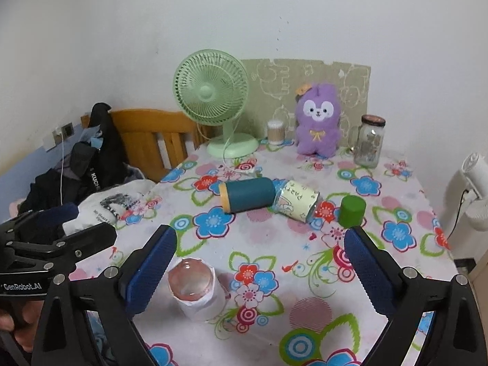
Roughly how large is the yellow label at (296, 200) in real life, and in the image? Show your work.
True size: about 6.2 cm
Edges: (280, 192), (311, 208)
Size in pixels = sqrt((311 - 280)^2 + (208 - 192)^2) = 35 px
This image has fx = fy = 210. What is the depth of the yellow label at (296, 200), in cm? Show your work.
Depth = focal length * true size / size in pixels = 210 * 6.2 / 35 = 37.2 cm
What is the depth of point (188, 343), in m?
0.190
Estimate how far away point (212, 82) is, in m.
0.494
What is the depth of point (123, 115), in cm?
84.2
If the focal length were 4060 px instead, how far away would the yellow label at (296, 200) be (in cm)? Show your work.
Depth = focal length * true size / size in pixels = 4060 * 6.2 / 35 = 719.2 cm
